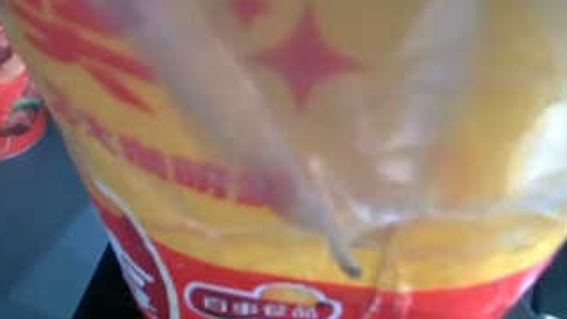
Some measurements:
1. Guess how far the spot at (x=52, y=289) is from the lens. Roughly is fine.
0.29 meters
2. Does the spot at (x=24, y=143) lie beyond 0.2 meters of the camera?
yes
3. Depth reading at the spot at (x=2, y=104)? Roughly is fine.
0.29 meters
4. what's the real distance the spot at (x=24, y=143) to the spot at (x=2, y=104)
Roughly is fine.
0.04 meters
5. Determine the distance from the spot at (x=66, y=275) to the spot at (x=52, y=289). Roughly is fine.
0.01 meters
